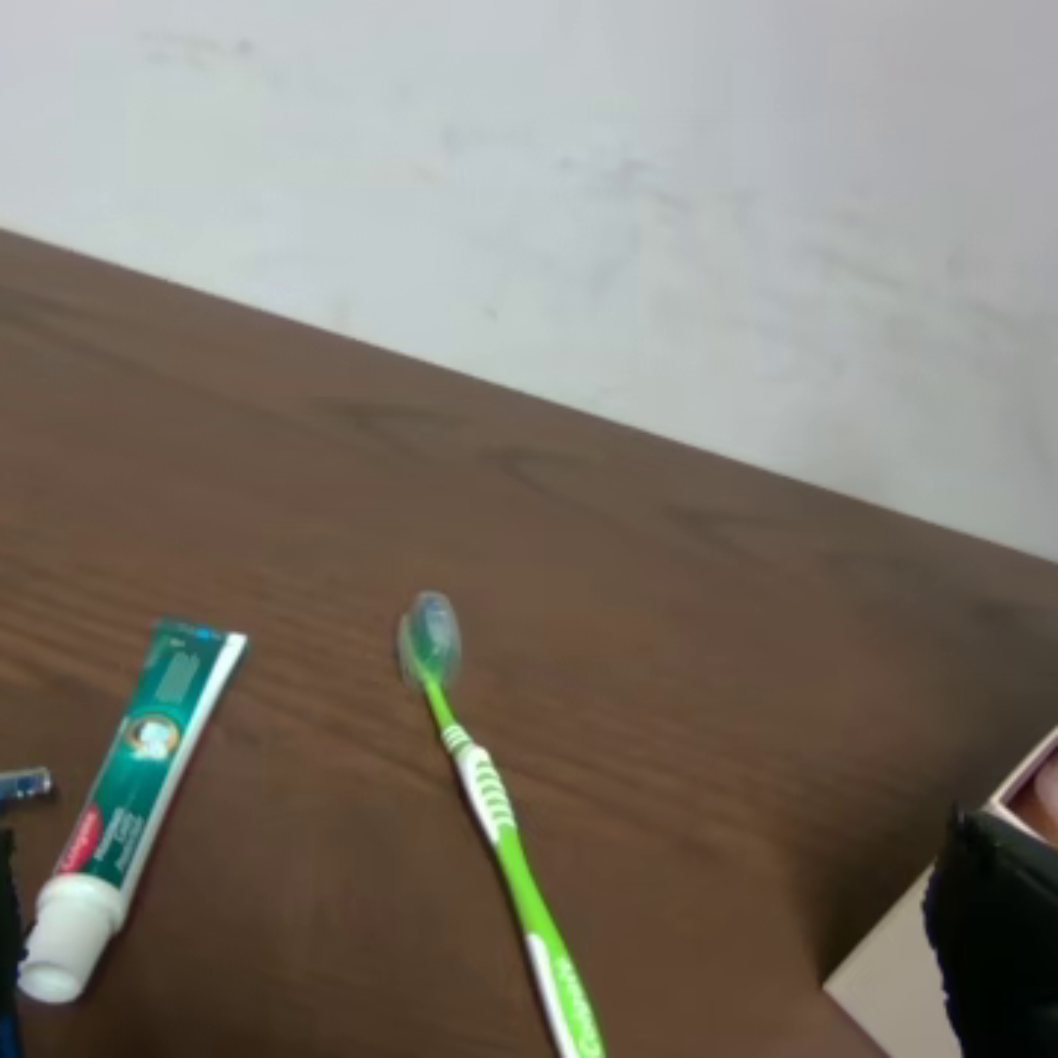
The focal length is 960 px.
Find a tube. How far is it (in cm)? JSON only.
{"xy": [192, 659], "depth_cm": 32.5}
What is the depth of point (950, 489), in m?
0.643
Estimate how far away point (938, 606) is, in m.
0.549
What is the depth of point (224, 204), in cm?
57.5
